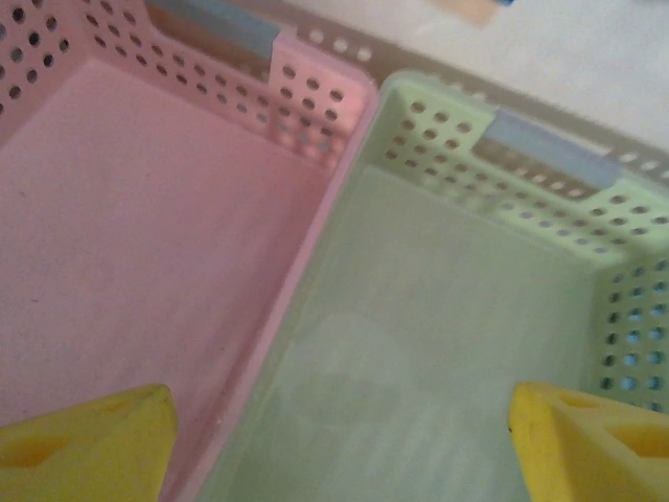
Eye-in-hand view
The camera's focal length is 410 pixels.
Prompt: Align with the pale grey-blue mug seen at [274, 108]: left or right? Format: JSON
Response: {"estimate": null}

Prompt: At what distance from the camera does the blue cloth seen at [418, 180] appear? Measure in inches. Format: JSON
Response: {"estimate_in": null}

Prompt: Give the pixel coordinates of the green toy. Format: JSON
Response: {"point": null}

